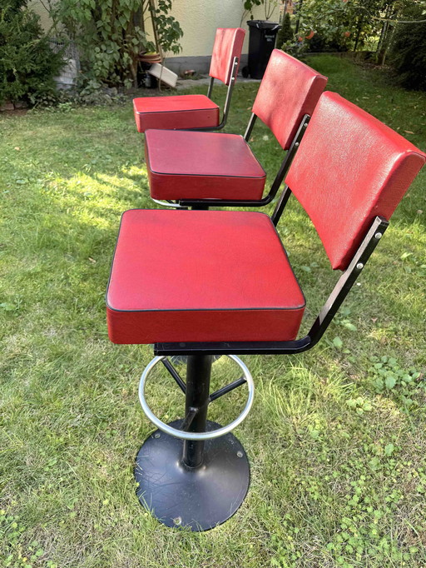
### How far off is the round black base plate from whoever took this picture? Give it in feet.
6.3 feet

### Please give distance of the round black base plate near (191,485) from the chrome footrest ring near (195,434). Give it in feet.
1.1 feet

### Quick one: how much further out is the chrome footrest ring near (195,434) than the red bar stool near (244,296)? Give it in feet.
0.9 feet

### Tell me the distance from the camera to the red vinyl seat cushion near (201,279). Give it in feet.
4.7 feet

